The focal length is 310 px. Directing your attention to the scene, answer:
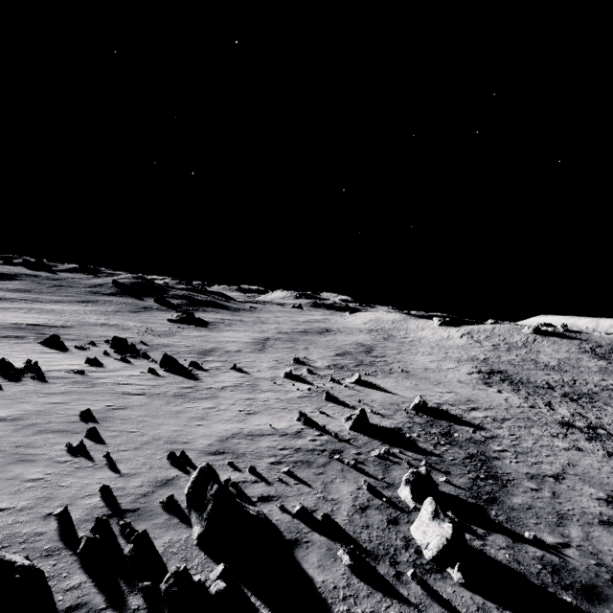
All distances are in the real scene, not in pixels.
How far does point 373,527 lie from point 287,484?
3.06m

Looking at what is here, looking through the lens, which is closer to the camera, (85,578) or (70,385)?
(85,578)

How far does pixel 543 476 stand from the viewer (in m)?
15.5

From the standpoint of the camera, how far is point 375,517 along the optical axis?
9.78 meters

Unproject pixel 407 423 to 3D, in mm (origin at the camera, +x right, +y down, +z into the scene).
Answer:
(6686, 7764, 20281)

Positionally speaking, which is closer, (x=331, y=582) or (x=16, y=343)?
(x=331, y=582)

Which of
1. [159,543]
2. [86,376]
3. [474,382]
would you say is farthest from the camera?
[474,382]

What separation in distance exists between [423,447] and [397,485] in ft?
17.5

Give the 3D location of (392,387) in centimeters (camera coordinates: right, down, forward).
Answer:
(836, 789, 2988)

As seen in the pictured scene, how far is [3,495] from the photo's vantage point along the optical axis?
7273 millimetres

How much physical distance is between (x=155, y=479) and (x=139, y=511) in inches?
64.1

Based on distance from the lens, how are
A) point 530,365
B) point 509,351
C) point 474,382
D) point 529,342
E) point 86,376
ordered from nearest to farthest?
point 86,376 < point 474,382 < point 530,365 < point 509,351 < point 529,342

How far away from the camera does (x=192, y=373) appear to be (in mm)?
26297

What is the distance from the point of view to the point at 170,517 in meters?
7.73

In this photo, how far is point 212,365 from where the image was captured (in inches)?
1197

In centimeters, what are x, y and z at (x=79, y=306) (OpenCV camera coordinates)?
(-5136, -11, 6950)

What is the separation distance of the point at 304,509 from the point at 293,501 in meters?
0.80

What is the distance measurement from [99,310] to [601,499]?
78.7 meters

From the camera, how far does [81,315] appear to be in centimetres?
5453

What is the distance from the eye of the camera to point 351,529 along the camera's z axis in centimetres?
892

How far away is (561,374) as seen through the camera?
4634cm

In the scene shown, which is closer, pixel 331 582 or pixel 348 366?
pixel 331 582

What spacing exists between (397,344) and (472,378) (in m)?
24.4
